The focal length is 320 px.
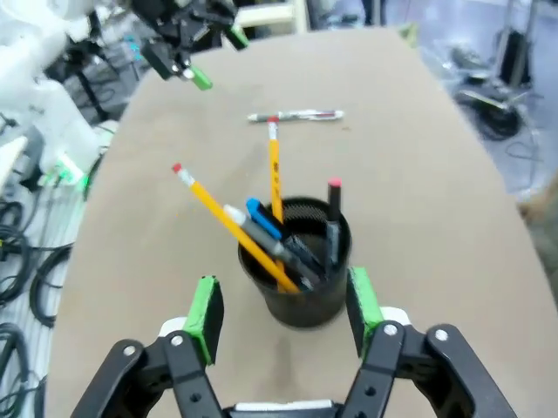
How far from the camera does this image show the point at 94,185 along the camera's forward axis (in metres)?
0.454

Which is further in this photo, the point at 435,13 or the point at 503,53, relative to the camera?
the point at 435,13

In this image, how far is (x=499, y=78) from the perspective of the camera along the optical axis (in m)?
1.623

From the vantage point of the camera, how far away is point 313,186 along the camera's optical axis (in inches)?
14.73

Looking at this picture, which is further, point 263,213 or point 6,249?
point 6,249

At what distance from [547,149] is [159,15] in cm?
206.0

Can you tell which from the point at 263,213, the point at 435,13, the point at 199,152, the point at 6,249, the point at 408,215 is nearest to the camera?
the point at 263,213

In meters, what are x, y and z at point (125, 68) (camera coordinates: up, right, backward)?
(1.491, -1.559, -2.681)

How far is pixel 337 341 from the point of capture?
0.887ft

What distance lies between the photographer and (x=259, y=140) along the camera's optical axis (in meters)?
0.438

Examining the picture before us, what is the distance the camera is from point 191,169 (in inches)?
16.84

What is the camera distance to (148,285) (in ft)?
1.095

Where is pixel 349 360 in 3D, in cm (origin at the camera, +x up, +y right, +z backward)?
(-12.9, 6.2, -25.8)

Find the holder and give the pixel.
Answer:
(301, 282)

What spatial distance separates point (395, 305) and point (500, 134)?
170.8 centimetres

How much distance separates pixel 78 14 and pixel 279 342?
0.499 meters

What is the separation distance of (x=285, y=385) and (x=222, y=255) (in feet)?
0.506

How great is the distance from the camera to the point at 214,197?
1.283 feet
